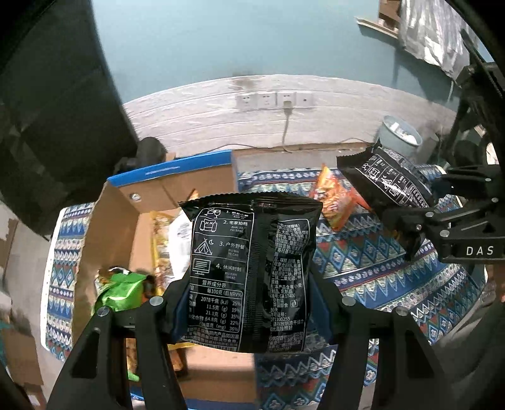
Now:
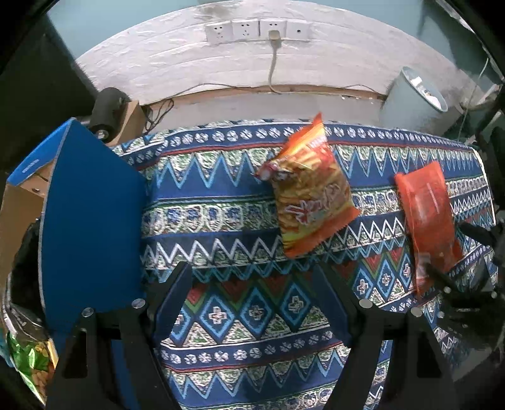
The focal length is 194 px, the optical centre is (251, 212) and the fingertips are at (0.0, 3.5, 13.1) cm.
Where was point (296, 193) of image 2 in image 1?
[330, 200]
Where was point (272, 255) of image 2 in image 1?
[329, 231]
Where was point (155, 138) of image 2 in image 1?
[244, 175]
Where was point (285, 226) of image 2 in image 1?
[328, 217]
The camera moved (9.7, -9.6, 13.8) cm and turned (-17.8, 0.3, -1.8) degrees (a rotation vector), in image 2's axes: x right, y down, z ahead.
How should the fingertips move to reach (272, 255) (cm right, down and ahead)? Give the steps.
In image 1: (329, 231)
Lens distortion: small
With the camera's turn undone = (329, 231) rotated by (17.8, -0.3, 1.8) degrees = (329, 173)
Disparity in y = 173 - 255 = -82 px
Pixels from centre = 173 - 212 = -39 px
Depth = (focal length × move down - pixels from centre × move ahead) / disparity = (194 × (-9.6) - (-39) × 13.8) / (-82) = (-1862.4 - (-538.2)) / (-82) = -1324.2 / (-82) = 16.1 cm
Right of the camera = (x - centre x) × depth / focal length = (272 - 251) × 16.1 / 194 = 1.7 cm
Down from the camera = (y - centre y) × depth / focal length = (255 - 212) × 16.1 / 194 = 3.6 cm
From the fingertips = (right, down, depth) - fingertips = (1.7, 3.6, 16.1) - (0.0, 3.5, 13.1) = (1.7, 0.1, 3.0) cm
Is that point where the fingertips would close? no
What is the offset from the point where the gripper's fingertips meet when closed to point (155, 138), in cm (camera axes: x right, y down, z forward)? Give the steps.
In image 1: (244, 175)
Lens distortion: too large to triangulate
Depth by eye ≈ 18.9 cm
Right of the camera ≈ -10.8 cm
Down from the camera ≈ -8.4 cm
From the fingertips = (right, down, depth) - fingertips = (-10.8, -8.4, 18.9) - (0.0, 3.5, 13.1) = (-10.8, -11.9, 5.8) cm
Is that point where the fingertips would close? no
